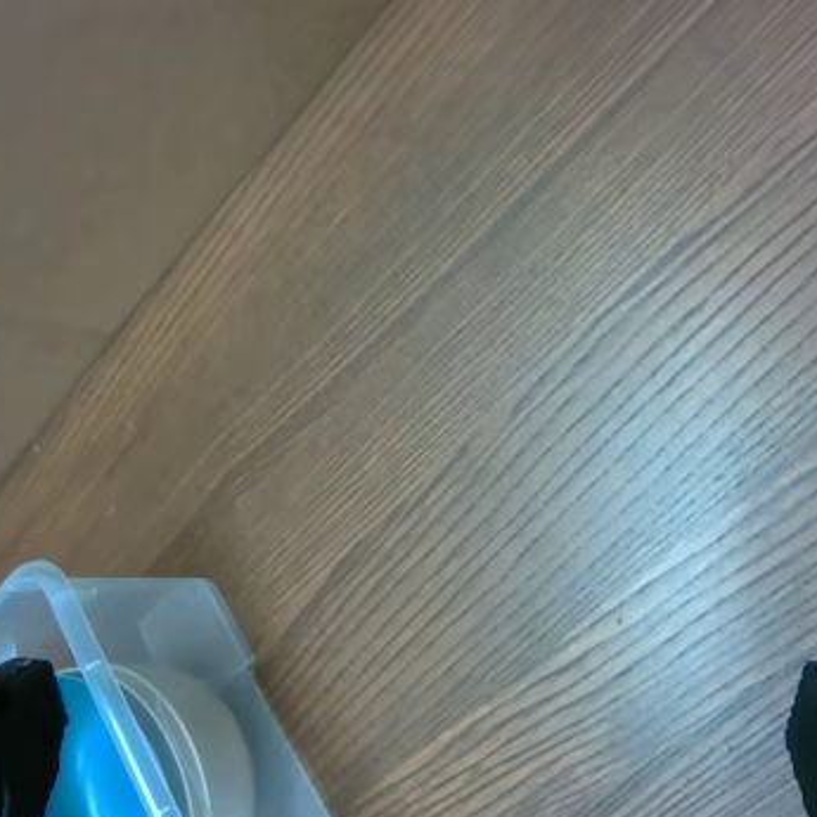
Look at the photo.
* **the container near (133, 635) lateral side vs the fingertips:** left
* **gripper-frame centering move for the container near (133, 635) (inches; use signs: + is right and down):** (-7.0, 9.8)
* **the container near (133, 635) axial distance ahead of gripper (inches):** 12.1
